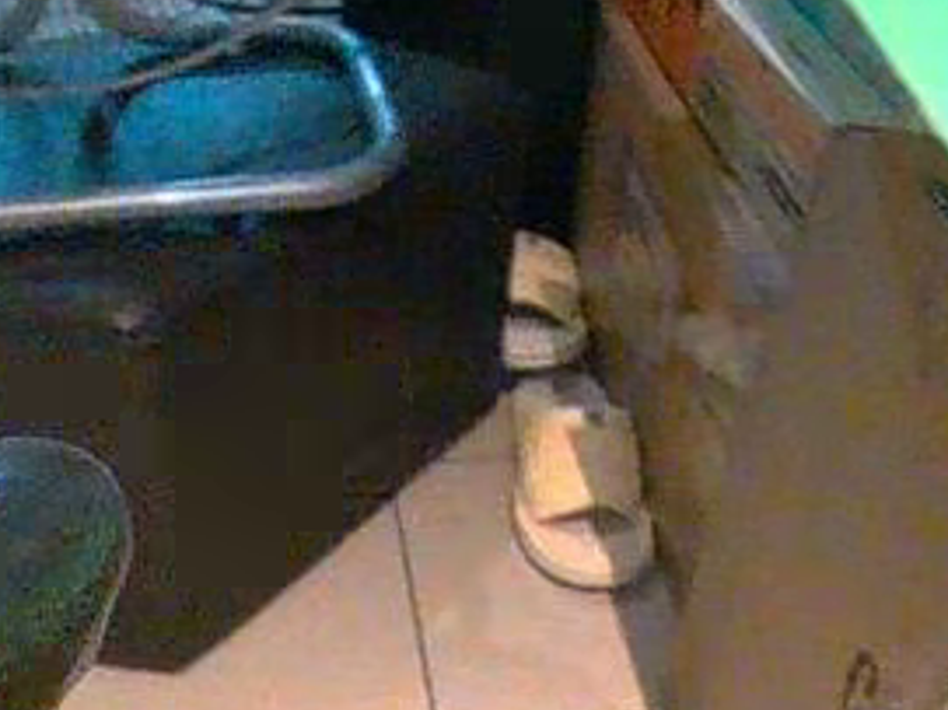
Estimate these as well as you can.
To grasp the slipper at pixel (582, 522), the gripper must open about 8.8 centimeters.
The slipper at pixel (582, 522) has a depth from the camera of 101.9 centimeters.
